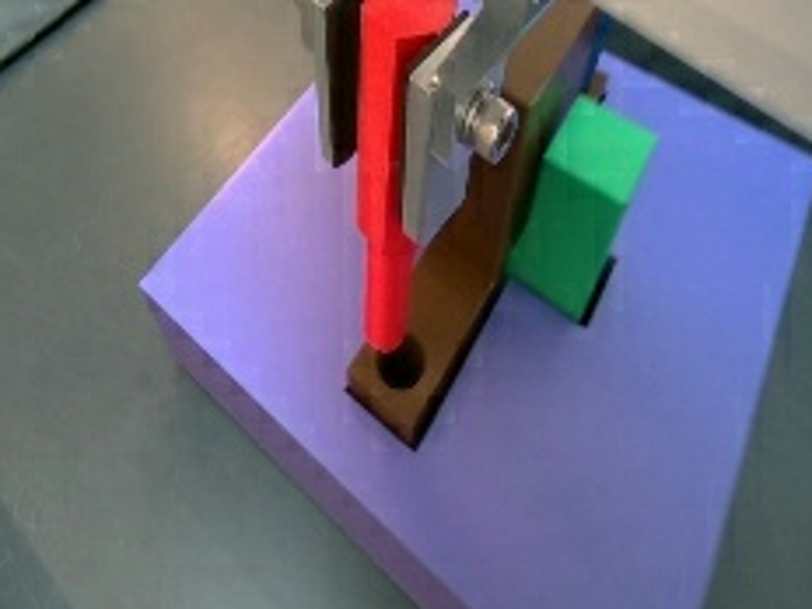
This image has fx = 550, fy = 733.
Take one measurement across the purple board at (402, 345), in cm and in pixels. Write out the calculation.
Actual size ≈ 24.7 cm
Edges: (149, 278), (748, 437)
Size in the image = √((748 - 149)² + (437 - 278)²) = 620 px
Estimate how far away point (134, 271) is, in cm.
31.1
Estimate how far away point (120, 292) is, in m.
0.305
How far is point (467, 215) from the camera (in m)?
0.213
